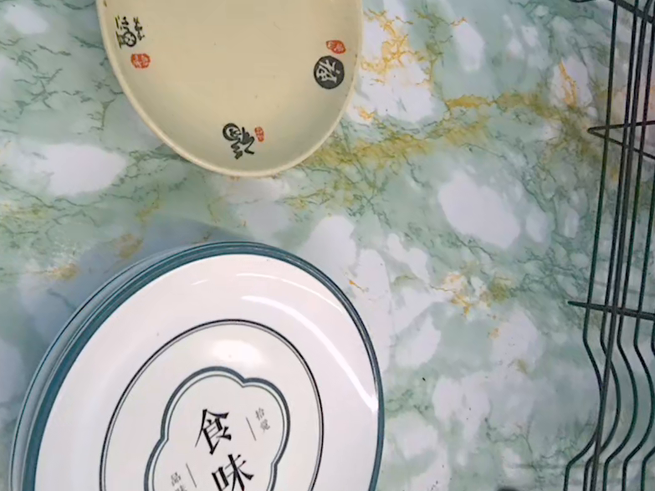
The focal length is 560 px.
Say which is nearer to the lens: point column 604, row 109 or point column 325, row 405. Point column 325, row 405.
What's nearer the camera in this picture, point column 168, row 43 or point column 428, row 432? Point column 168, row 43.
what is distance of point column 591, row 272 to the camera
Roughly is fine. 51 centimetres.
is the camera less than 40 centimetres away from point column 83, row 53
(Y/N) Y.
